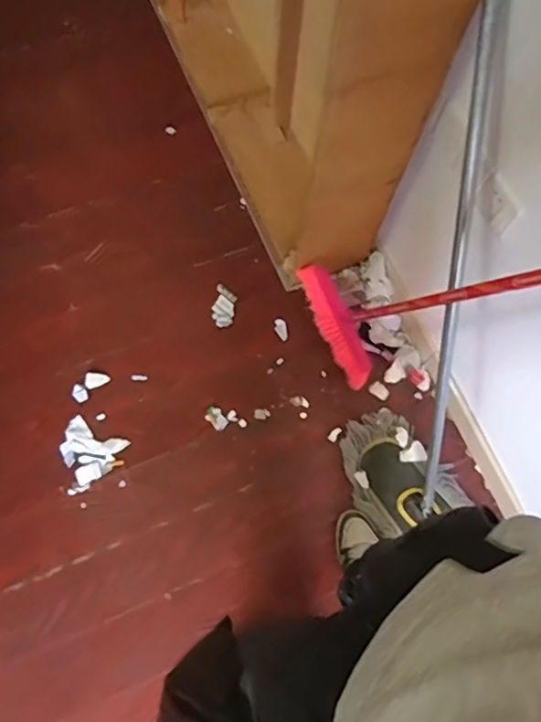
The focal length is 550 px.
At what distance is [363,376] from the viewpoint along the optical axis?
4.313 ft

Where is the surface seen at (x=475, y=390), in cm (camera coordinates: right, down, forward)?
(46.7, 6.8, 124.8)

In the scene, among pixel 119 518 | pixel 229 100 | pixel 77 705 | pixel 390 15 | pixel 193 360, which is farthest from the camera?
pixel 229 100

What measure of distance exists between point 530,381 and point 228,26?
1.402 m

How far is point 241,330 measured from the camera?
56.88 inches

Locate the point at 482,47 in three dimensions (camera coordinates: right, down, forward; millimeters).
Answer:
(306, -452, 790)

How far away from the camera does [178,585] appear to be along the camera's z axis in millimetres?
1222

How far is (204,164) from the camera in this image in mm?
1583

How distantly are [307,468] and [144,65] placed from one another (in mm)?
2019

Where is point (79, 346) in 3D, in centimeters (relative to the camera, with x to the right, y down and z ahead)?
(-48.4, -3.6, 138.8)

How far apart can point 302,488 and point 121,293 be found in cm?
67.6

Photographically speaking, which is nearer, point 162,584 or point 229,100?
point 162,584

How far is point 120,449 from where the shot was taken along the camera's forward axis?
4.377ft

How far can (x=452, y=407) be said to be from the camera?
1347 millimetres

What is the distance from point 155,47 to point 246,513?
2111mm

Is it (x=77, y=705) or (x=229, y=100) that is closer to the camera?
(x=77, y=705)

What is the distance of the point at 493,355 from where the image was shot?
1.184m

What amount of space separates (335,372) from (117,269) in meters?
0.630

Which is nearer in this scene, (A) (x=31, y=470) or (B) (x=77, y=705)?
(B) (x=77, y=705)

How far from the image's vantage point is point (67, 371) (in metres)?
1.379

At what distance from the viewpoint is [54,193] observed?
4.869 ft

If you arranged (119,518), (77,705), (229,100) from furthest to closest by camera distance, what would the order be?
(229,100) → (119,518) → (77,705)

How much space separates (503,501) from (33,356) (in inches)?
47.45
